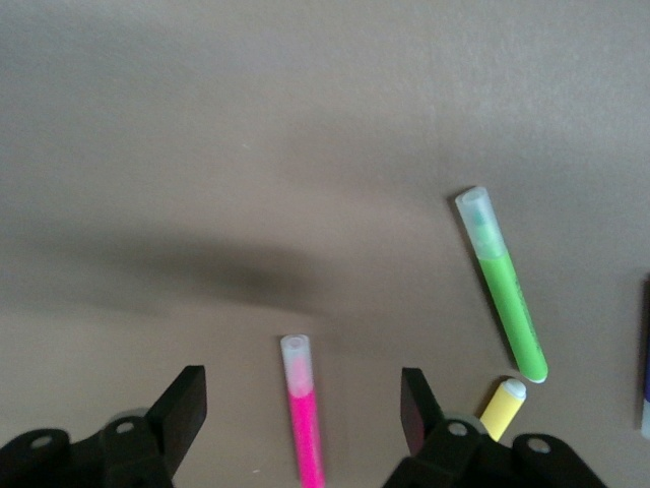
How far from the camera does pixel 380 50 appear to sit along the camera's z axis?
16.9cm

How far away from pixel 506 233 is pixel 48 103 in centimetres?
22.7

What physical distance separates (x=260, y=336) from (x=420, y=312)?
93 millimetres

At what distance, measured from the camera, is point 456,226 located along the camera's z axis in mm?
205

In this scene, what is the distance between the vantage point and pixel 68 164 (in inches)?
7.17

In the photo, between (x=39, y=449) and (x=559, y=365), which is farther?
(x=559, y=365)

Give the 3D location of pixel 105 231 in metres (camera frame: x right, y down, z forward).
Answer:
(-0.112, -0.009, 0.196)

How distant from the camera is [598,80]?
0.178 meters

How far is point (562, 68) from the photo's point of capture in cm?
17.5

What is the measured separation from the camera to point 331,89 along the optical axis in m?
0.174

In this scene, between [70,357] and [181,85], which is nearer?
[181,85]

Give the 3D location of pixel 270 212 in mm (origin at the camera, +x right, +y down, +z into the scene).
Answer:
(-29, -18, 197)

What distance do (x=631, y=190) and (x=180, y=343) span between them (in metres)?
0.257

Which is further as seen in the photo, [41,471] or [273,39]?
[273,39]

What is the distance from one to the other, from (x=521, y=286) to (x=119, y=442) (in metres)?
0.205

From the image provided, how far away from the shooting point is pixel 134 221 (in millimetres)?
195

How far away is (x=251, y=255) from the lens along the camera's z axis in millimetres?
206
